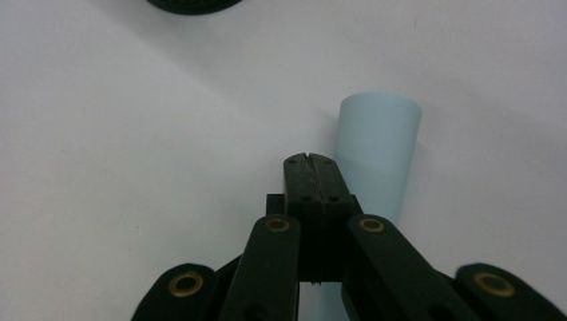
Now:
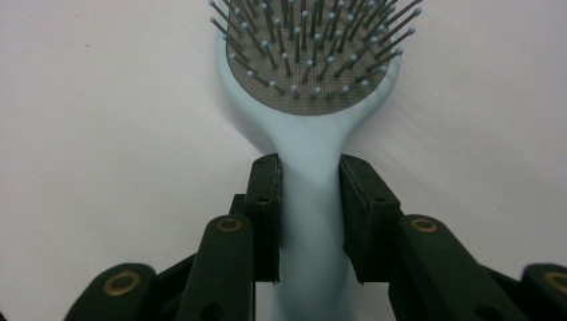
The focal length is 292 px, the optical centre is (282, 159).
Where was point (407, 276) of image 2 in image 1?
on the gripper
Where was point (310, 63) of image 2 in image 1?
out of view
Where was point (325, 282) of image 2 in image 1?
out of view
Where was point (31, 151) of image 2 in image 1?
out of view
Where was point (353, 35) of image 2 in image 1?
out of view
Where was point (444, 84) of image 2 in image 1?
out of view
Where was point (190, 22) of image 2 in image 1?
out of view
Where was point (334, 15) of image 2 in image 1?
out of view
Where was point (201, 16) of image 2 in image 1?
out of view
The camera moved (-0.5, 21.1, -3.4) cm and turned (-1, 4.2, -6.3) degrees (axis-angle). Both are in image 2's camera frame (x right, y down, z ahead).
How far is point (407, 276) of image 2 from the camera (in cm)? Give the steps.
Match in image 1: it moves with the camera, so can't triangulate
Estimated depth: about 6.5 cm
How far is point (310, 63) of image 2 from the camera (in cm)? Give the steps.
Match in image 1: out of view, so can't triangulate
Estimated depth: about 9.1 cm
